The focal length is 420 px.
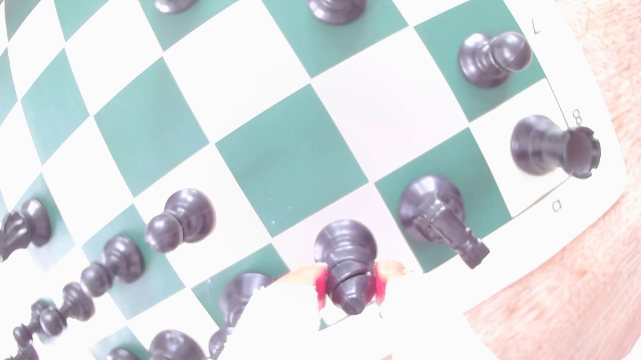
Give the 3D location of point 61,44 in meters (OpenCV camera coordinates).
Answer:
(-0.111, -0.058, 0.117)

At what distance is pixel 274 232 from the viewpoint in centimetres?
13.1

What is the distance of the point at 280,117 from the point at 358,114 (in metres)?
0.024

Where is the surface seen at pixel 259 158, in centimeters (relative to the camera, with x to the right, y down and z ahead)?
(-2.4, -1.0, 12.7)

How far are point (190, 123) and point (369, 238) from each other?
0.068m

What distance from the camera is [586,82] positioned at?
0.123m

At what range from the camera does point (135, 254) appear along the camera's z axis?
12.7 centimetres

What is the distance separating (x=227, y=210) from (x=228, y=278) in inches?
0.94

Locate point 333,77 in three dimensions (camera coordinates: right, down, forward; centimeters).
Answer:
(-0.1, -3.4, 12.3)

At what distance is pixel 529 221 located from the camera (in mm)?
132

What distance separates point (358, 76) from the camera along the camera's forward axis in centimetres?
12.3

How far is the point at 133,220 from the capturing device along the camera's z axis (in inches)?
5.10

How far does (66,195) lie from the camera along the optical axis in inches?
5.03

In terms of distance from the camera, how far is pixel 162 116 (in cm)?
12.4

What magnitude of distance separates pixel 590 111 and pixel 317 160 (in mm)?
104

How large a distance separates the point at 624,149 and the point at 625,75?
3.2 centimetres

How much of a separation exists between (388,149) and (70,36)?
131 mm

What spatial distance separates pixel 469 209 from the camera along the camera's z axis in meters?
0.131
